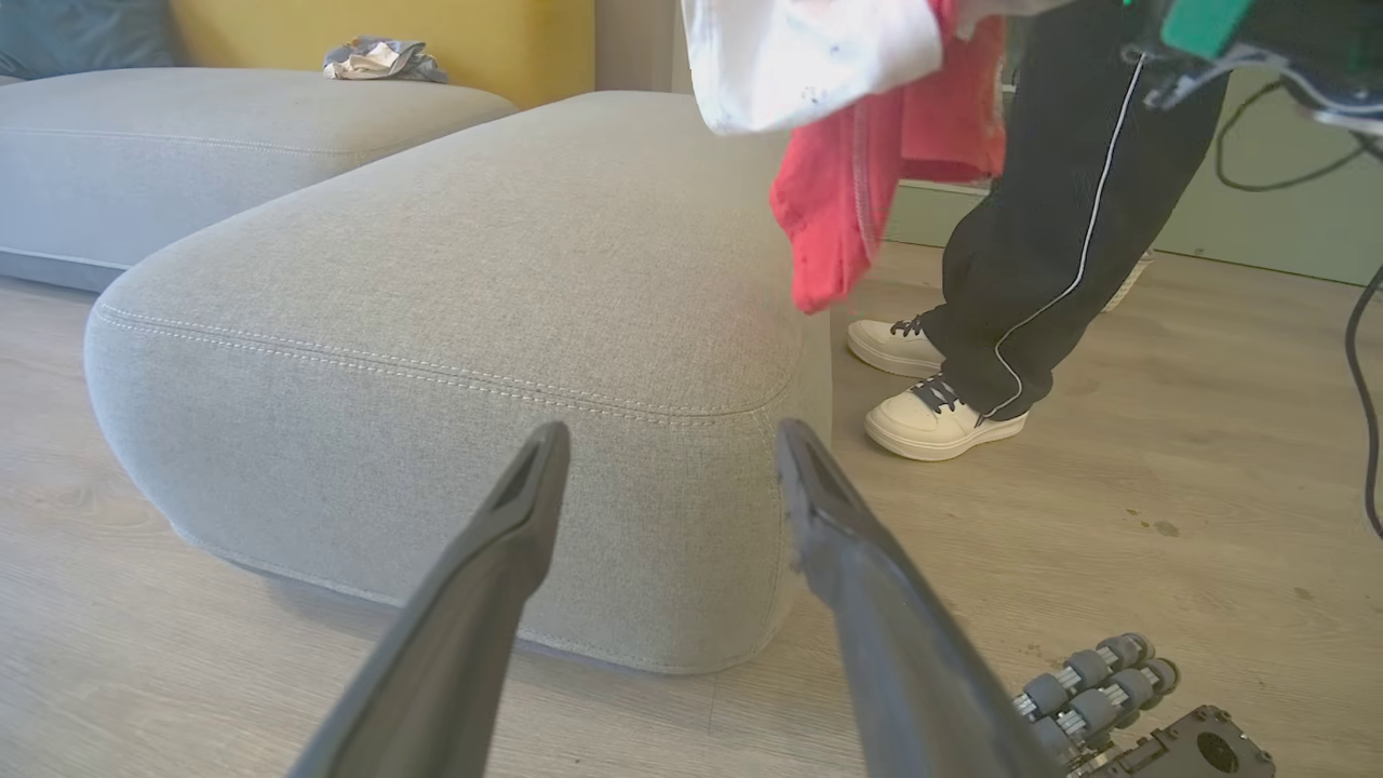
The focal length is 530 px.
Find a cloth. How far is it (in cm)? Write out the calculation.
Position in the image: (372, 57)
Edge pixels: (325, 56), (434, 60)
Size in pixels = √((434 − 325)² + (60 − 56)²) = 109 px
Actual size ≈ 18.4 cm
Depth = focal length × actual size ÷ size in pixels = 530 × 18.4 ÷ 109 = 89.5 cm
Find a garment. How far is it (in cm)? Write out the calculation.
Position in the image: (1102, 160)
Edge pixels: (994, 186), (1148, 247)
Size in pixels = √((1148 − 994)² + (247 − 186)²) = 166 px
Actual size ≈ 17.9 cm
Depth = focal length × actual size ÷ size in pixels = 530 × 17.9 ÷ 166 = 57.2 cm
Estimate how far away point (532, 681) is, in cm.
49.2
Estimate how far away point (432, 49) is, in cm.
103.5
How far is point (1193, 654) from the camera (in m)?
0.563
